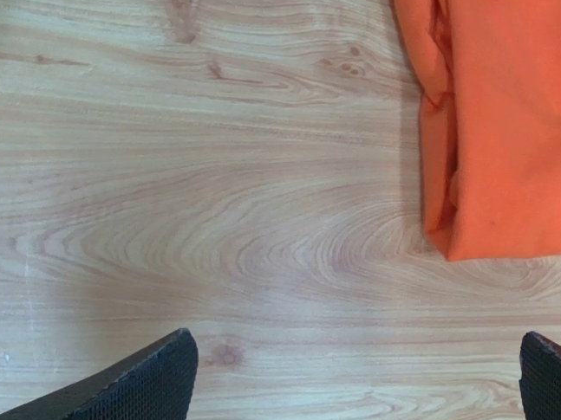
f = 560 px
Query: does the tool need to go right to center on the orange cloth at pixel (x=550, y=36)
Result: yes
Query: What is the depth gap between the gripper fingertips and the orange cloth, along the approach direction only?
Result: 24cm
